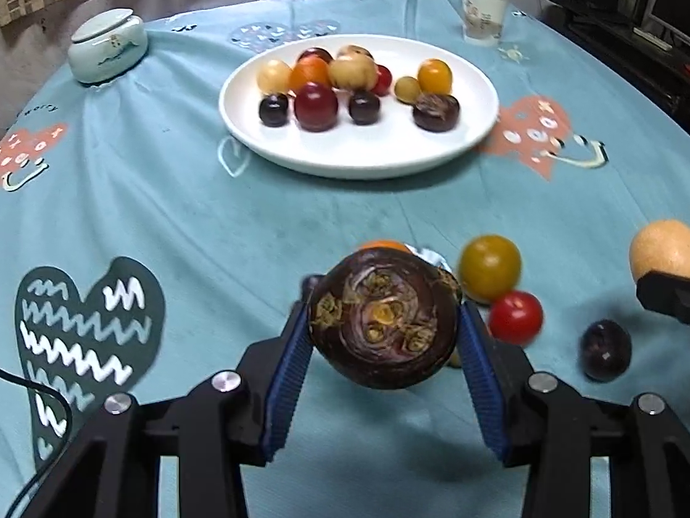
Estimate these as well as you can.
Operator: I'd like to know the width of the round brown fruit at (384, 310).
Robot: I'd estimate 0.045 m.
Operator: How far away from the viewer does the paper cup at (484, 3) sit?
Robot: It's roughly 0.450 m from the lens.
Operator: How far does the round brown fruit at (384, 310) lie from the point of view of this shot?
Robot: Estimated at 0.104 m.
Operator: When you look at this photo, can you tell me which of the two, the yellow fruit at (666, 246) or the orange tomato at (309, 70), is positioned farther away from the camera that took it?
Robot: I think the orange tomato.
